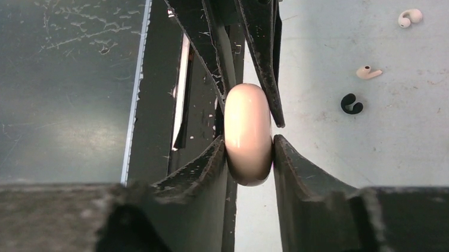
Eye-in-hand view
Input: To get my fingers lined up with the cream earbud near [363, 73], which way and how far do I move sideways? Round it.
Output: right: 0.14m
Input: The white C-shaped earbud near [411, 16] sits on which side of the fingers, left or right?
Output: right
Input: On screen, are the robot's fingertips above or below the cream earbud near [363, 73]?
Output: below
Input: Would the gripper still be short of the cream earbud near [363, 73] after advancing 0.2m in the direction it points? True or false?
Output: false
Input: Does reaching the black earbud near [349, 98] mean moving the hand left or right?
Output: right
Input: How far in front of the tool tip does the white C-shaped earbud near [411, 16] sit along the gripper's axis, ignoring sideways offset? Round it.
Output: about 0.22m
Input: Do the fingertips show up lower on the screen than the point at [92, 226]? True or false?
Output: false
